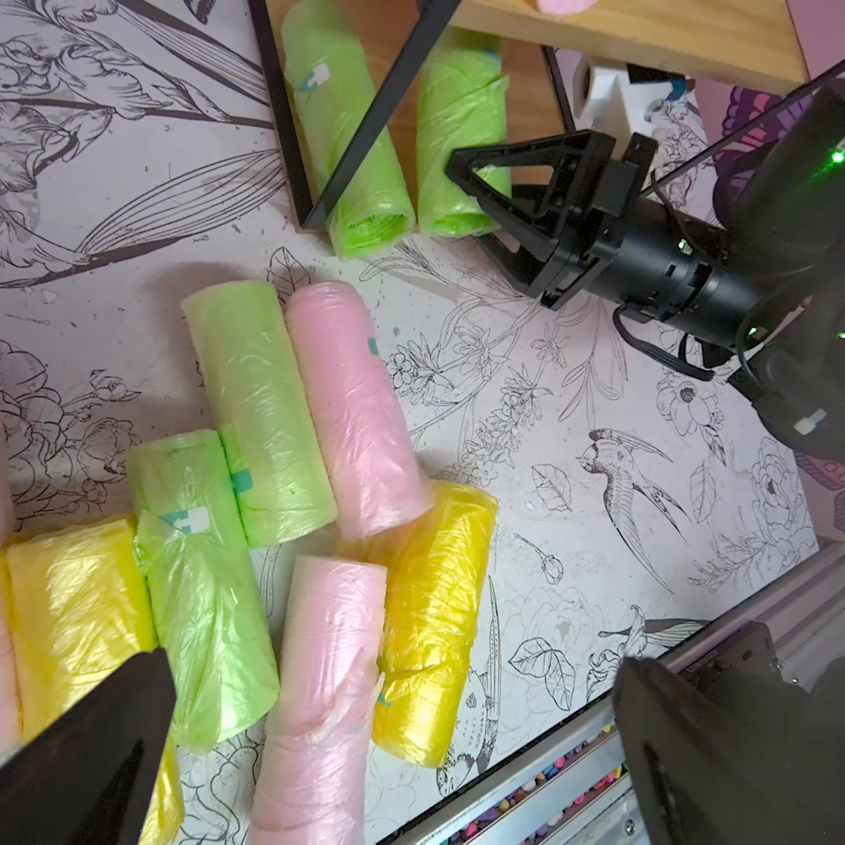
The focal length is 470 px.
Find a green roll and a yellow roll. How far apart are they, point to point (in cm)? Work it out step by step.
Green roll: at (257, 394), depth ≈ 24.9 cm
Yellow roll: at (78, 603), depth ≈ 19.7 cm
Difference in the image plane ≈ 10.2 cm
Depth difference = 24.9 - 19.7 = 5.2 cm
Total distance = sqrt(difference in the image plane^2 + depth difference^2) = sqrt(10.2^2 + 5.2^2) = 11.4 cm
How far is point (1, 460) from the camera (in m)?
0.21
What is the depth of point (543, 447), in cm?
38.7
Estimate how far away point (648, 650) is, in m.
0.40
